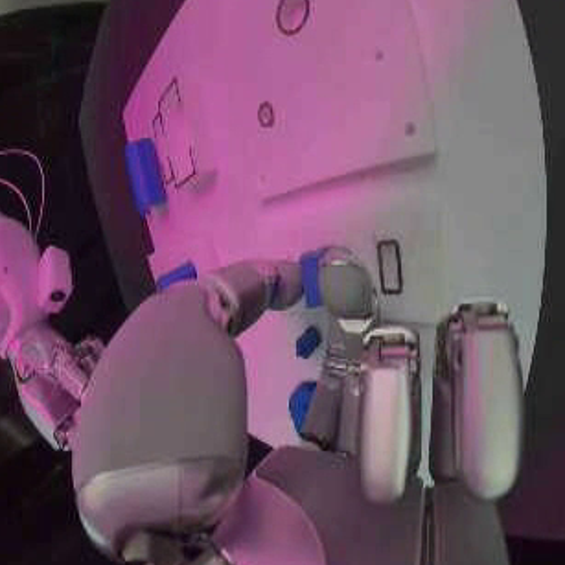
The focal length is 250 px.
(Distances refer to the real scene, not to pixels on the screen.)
Straight-line distance, pixel (442, 63) to pixel (210, 184): 7.0 inches.
Straight-line distance, pixel (334, 89) to pixel (424, 335): 4.5 inches.
Straight-line distance, pixel (275, 247) to pixel (402, 232): 3.3 inches.
Of pixel (442, 63) and pixel (424, 335), the one farther from the camera is pixel (424, 335).
Seen from the camera, of pixel (372, 177) and pixel (275, 247) the further one is pixel (275, 247).
The depth at pixel (334, 89) is 4.5 inches.
Comparing pixel (402, 232) with pixel (210, 184), the nearer to the camera is pixel (402, 232).
